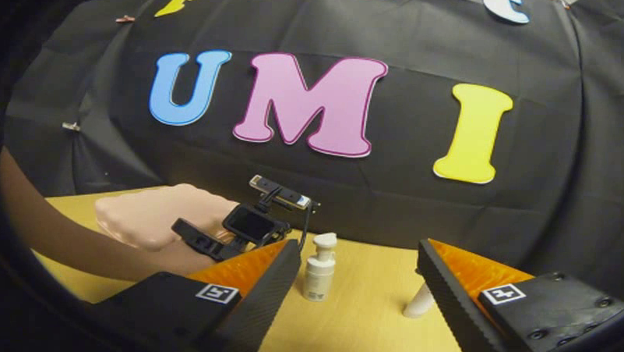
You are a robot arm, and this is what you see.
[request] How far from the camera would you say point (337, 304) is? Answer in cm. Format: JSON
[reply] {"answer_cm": 38.0}
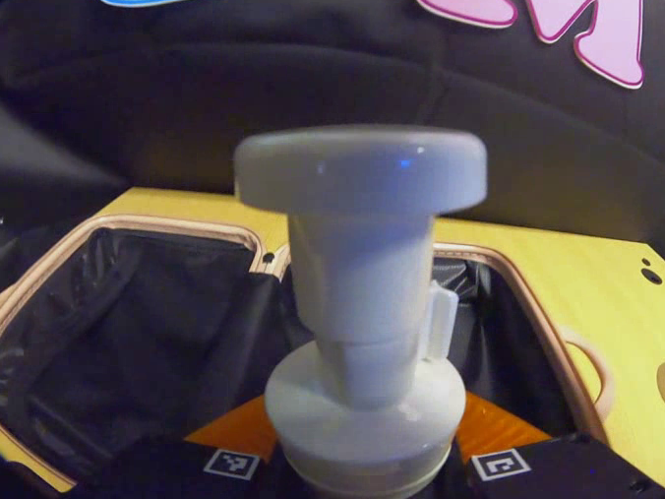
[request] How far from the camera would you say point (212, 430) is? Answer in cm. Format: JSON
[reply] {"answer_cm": 9.1}
